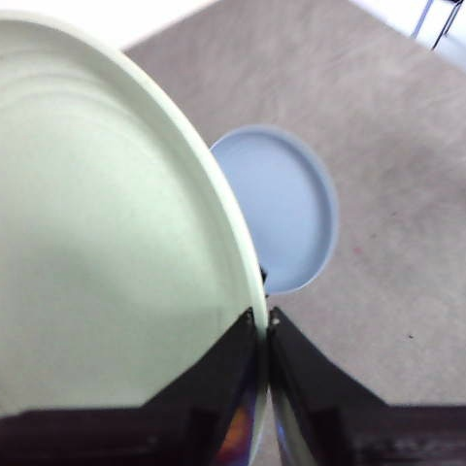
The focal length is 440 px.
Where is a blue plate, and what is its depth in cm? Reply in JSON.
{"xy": [280, 182], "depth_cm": 51.2}
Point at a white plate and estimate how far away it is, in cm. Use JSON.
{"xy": [103, 262], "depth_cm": 15.8}
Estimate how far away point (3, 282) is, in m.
0.175
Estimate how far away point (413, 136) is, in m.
0.744
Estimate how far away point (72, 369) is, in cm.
17.6
